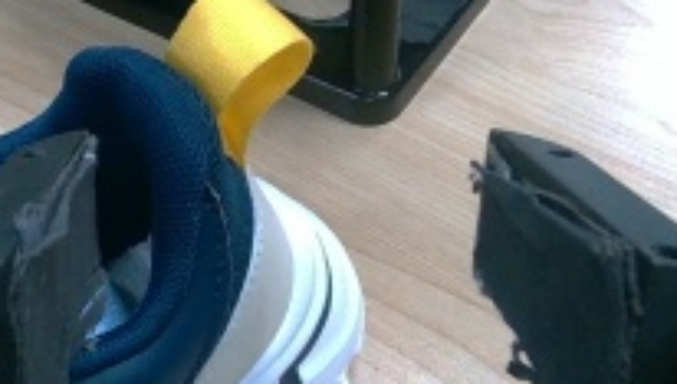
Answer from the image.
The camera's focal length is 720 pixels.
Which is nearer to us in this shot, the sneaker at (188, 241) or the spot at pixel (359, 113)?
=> The sneaker at (188, 241)
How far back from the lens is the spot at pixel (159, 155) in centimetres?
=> 12.1 cm
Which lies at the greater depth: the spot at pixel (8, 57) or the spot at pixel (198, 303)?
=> The spot at pixel (8, 57)
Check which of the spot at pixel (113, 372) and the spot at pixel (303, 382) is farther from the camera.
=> The spot at pixel (303, 382)
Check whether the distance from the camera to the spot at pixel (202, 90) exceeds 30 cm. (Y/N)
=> N
